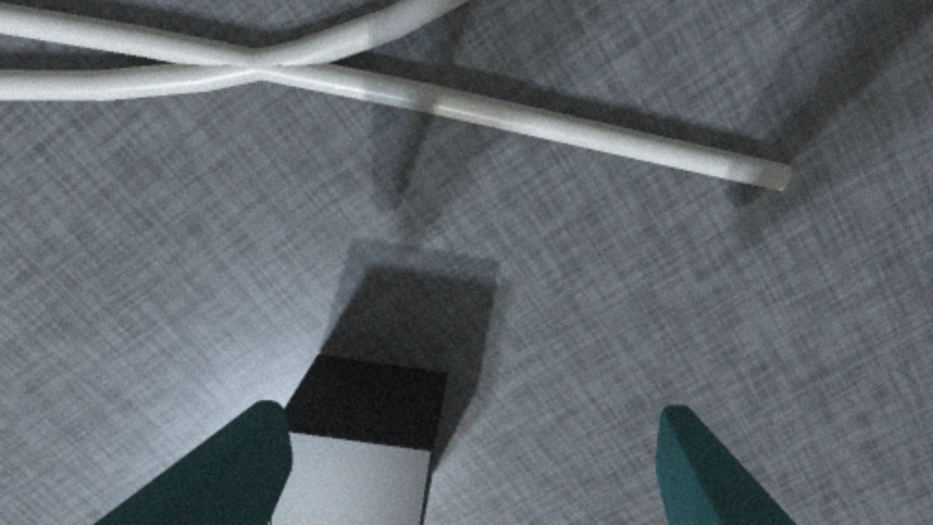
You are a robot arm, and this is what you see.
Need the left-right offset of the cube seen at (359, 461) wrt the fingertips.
2.8 cm to the left, approximately.
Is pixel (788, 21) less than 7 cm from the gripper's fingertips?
No.
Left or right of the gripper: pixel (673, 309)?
My answer: right.
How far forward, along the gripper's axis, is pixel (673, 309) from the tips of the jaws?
About 4.9 cm along the axis.
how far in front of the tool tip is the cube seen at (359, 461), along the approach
The cube seen at (359, 461) is 1.0 cm ahead.
